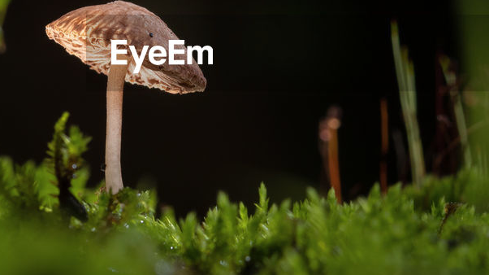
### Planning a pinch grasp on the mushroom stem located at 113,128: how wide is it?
My estimate is 0.2 cm.

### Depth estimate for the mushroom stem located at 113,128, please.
I'd estimate 12.6 cm.

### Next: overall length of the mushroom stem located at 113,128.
around 1.8 cm

